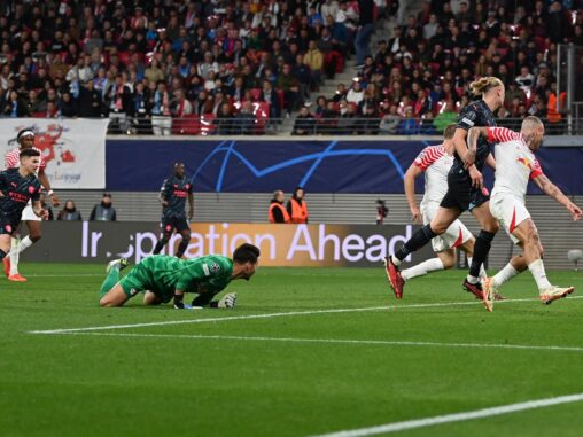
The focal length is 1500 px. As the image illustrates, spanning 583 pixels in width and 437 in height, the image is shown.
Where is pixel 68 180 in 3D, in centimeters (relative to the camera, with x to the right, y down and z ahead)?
(-579, -98, 3896)

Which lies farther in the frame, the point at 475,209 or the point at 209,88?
the point at 209,88

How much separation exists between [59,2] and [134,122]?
792cm

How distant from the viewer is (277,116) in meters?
38.5

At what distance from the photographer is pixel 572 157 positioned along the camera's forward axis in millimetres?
34949

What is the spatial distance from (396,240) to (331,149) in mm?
4188

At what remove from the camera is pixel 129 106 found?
130 feet

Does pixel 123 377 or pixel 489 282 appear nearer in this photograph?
pixel 123 377

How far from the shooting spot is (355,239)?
3425 cm

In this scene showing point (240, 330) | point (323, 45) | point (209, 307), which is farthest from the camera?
point (323, 45)

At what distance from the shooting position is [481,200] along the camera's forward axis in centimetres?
1787

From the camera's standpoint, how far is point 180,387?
9.31 m

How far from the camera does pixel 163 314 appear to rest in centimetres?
1490

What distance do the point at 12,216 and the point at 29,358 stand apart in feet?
39.3

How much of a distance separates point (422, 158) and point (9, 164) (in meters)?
7.03

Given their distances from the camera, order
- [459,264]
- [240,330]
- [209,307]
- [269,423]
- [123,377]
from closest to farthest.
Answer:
[269,423]
[123,377]
[240,330]
[209,307]
[459,264]

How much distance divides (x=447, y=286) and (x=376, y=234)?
11124 mm

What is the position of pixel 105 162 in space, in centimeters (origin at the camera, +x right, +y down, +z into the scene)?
(-482, -145, 3883)

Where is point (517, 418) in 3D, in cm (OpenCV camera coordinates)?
(121, 107, 804)

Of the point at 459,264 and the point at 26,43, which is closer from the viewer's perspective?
the point at 459,264

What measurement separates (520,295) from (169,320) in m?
7.36

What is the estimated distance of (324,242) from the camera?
34404 millimetres

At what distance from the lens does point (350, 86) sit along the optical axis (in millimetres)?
39152
